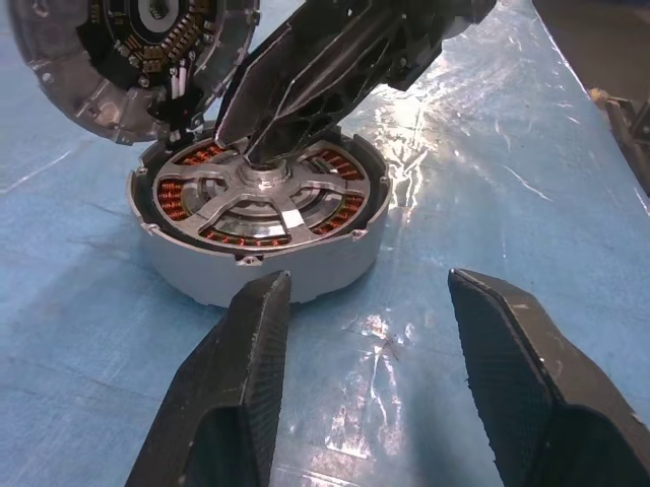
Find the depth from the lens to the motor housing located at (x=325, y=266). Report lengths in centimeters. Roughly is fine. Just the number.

13

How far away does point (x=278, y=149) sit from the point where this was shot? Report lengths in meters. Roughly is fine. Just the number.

0.14

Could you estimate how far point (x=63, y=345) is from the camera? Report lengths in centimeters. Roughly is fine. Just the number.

13

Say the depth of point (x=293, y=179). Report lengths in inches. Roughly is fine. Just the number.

6

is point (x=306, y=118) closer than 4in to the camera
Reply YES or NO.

NO.

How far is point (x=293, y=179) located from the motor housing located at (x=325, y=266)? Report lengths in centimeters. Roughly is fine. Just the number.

4

